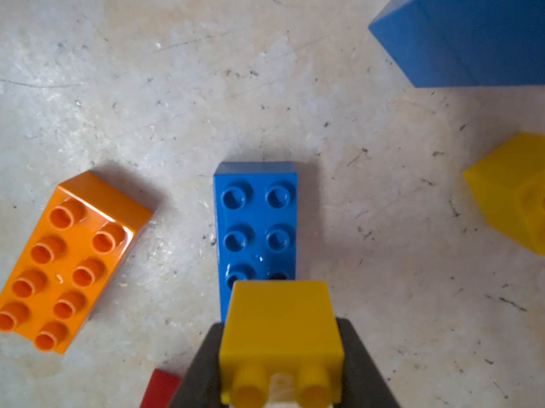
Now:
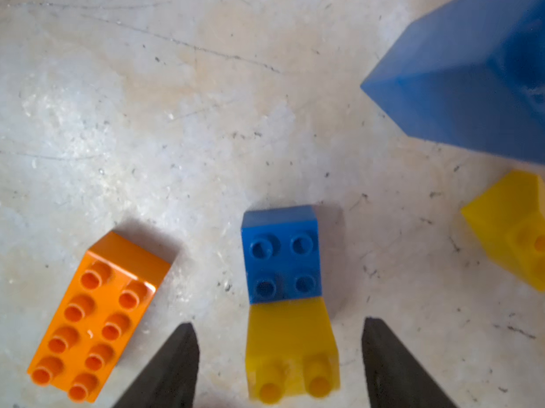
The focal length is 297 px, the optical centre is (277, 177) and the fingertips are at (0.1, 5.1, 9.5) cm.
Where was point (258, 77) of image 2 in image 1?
[258, 8]
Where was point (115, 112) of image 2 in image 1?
[94, 35]
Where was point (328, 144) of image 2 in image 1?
[329, 90]
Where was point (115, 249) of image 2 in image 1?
[90, 189]
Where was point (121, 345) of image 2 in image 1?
[94, 294]
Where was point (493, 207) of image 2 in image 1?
[499, 165]
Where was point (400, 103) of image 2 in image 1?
[413, 38]
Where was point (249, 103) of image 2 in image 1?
[245, 37]
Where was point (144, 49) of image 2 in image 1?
out of view
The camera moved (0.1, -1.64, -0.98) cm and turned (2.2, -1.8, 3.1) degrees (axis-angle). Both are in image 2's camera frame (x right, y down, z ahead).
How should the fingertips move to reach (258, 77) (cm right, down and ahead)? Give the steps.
In image 1: (258, 8)
Lens distortion: small
Corrected for the turn = (258, 8) rotated by (-2.2, 1.8, -3.1) degrees = (259, 24)
Shift in y = 24 - 77 = -53 px
Pixels from centre = 24 - 177 = -153 px
Depth = (focal length × move down - pixels from centre × move ahead) / shift = (297 × (-1.64) - (-153) × (-0.98)) / (-53) = (-487.08 - 149.94) / (-53) = -637.02 / (-53) = 12.0 cm
Right of the camera ≈ -0.7 cm
Down from the camera ≈ -3.8 cm
Offset = (right, down, depth) - fingertips = (-0.7, -3.8, 12.0) - (0.1, 5.1, 9.5) = (-0.8, -8.9, 2.5) cm
Between the fingers? no
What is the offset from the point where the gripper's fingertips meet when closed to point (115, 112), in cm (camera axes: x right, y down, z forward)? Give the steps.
In image 1: (94, 35)
Lens distortion: small
Corrected for the turn = (94, 35) rotated by (-2.2, 1.8, -3.1) degrees = (103, 61)
Shift in y = 61 - 112 = -51 px
Pixels from centre = 61 - 177 = -116 px
Depth = (focal length × move down - pixels from centre × move ahead) / shift = (297 × (-1.64) - (-116) × (-0.98)) / (-51) = (-487.08 - 113.68) / (-51) = -600.76 / (-51) = 11.8 cm
Right of the camera ≈ -6.5 cm
Down from the camera ≈ -2.4 cm
Offset = (right, down, depth) - fingertips = (-6.5, -2.4, 11.8) - (0.1, 5.1, 9.5) = (-6.6, -7.5, 2.3) cm
Between the fingers? no
